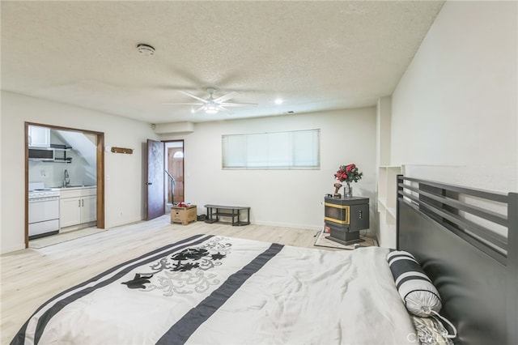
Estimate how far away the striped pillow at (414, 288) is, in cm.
125.6
